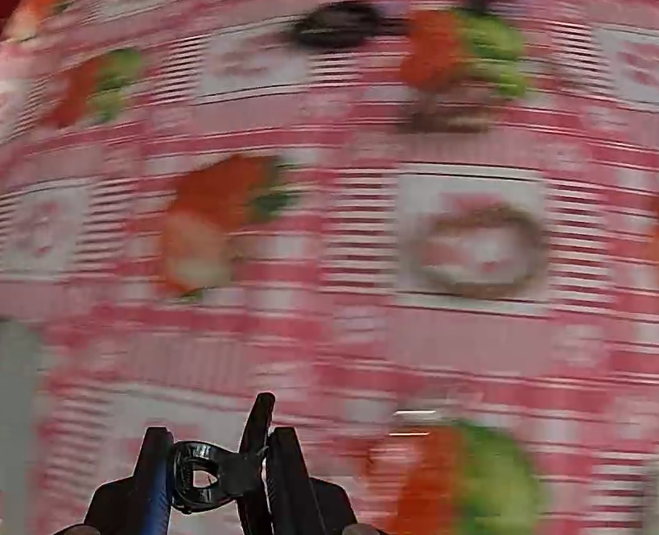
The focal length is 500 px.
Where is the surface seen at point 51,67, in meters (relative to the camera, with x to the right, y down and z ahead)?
(-0.226, -0.181, 0.353)

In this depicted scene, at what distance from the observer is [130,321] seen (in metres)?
0.23

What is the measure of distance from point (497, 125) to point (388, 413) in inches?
5.97

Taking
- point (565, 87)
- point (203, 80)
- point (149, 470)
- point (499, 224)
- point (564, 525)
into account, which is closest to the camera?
point (149, 470)

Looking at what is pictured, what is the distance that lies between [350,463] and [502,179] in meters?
0.15

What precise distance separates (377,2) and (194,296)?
0.727 feet

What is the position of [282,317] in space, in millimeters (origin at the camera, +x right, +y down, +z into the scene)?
(-21, 22, 220)

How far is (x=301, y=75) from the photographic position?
0.28 metres

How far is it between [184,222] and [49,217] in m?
0.10

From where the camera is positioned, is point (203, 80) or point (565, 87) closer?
point (565, 87)

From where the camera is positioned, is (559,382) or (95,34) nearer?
(559,382)

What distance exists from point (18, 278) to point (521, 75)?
1.058 ft

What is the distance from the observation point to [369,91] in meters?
0.26

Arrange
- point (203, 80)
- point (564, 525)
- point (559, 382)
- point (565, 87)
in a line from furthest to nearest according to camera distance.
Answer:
point (203, 80) → point (565, 87) → point (559, 382) → point (564, 525)

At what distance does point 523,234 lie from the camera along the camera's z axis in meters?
0.21

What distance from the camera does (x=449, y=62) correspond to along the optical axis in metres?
0.26

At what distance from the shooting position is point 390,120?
0.25m

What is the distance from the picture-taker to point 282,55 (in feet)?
0.94

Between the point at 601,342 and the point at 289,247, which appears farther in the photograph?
the point at 289,247

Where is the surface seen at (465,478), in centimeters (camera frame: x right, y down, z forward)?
(5.7, 8.0, 17.9)

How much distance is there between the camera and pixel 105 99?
12.21 inches

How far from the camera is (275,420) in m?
0.20

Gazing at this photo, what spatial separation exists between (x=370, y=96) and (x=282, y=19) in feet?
0.32
